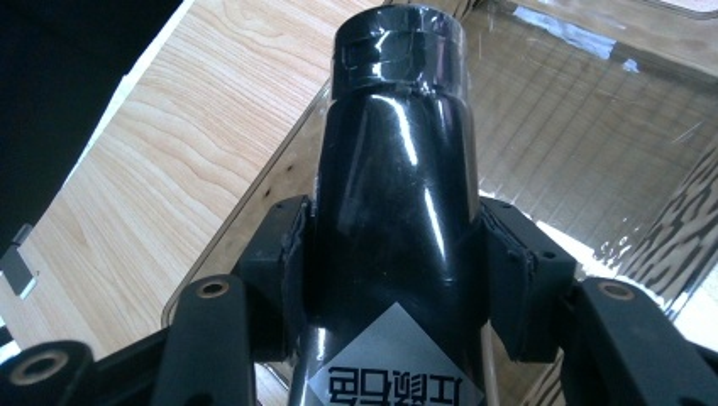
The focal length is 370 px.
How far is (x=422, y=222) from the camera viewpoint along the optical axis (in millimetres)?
79

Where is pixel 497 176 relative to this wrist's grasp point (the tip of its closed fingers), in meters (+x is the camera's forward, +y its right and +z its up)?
(0.094, 0.069, 0.021)

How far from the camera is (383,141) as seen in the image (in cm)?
8.2

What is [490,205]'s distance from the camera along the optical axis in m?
0.09

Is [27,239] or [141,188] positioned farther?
[27,239]

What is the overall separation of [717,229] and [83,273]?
38.6 cm

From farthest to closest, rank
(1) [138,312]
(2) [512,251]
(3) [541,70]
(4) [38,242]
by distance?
1. (4) [38,242]
2. (1) [138,312]
3. (3) [541,70]
4. (2) [512,251]

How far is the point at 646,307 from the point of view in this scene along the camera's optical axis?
6.0cm

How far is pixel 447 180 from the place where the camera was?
8.1cm

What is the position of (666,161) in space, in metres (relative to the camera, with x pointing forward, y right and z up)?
(0.182, 0.154, 0.020)

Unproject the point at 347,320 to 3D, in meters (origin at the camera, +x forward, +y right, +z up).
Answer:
(0.077, -0.002, -0.025)

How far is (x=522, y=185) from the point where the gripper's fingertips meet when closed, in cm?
12.1

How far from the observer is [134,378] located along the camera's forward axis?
59 mm

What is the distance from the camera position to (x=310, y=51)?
10.56 inches

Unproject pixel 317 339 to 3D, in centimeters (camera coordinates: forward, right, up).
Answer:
(7.9, -0.9, -2.9)

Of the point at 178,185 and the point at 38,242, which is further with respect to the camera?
the point at 38,242

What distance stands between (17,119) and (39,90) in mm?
82

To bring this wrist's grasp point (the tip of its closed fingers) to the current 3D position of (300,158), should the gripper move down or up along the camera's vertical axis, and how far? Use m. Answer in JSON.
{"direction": "up", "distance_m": 0.028}

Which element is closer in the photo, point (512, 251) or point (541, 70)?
point (512, 251)

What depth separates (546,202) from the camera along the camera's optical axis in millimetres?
196

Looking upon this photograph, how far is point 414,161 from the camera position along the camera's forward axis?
0.264ft

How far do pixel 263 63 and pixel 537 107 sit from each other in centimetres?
19.6

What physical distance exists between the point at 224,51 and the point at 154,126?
0.278 feet

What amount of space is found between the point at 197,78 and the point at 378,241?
11.08 inches

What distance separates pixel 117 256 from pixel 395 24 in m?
0.30

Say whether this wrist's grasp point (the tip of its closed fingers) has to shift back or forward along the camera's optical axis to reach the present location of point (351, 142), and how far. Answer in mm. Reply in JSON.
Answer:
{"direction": "back", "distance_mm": 28}

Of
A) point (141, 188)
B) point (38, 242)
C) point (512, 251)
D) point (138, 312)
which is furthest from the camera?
point (38, 242)
